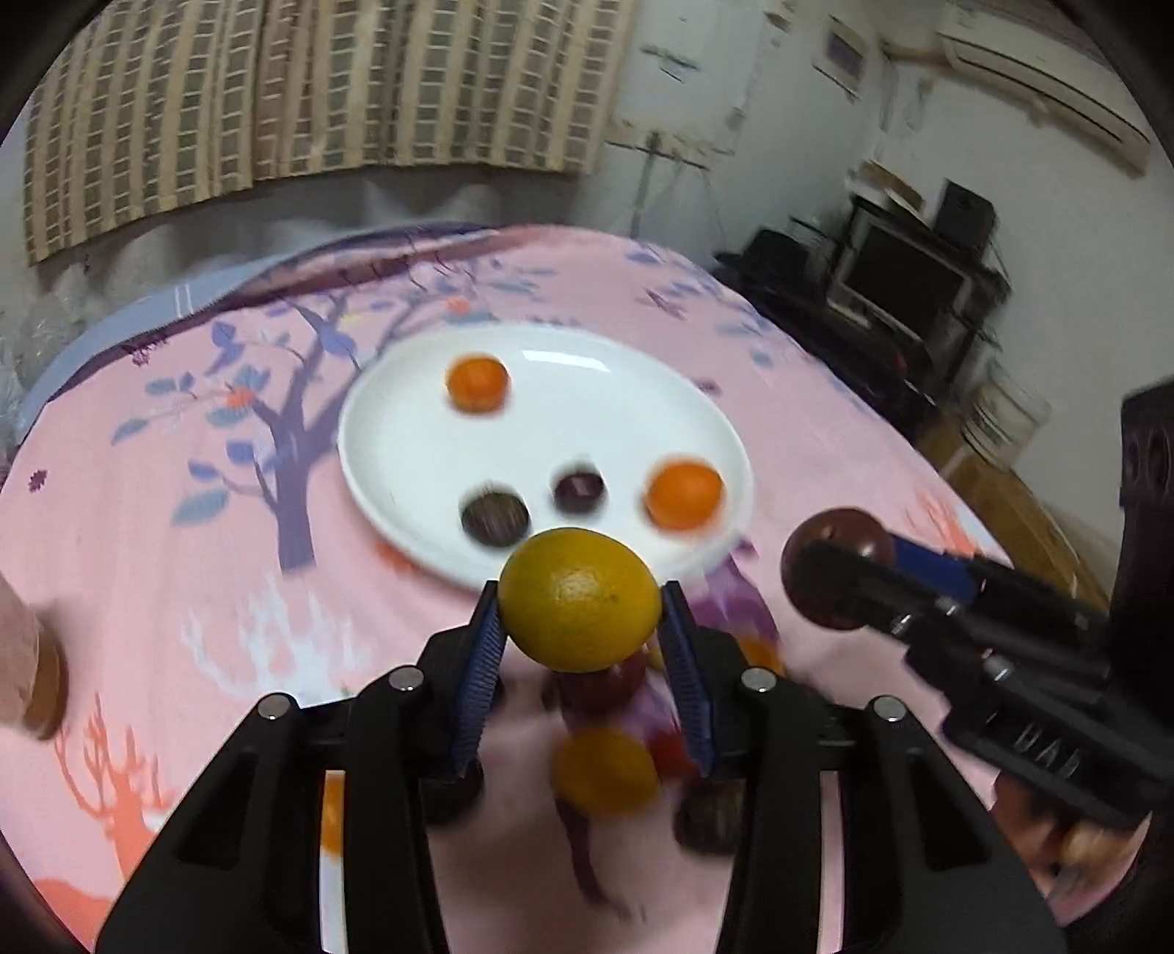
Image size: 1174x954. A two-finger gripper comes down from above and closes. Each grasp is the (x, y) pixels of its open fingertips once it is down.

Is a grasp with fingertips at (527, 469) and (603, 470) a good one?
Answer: No

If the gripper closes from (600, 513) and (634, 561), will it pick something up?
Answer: No

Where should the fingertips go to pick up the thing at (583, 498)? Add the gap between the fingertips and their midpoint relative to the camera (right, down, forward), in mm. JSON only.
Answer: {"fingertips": [[533, 511], [616, 510]], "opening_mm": 48, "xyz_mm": [-3, 15, 252]}

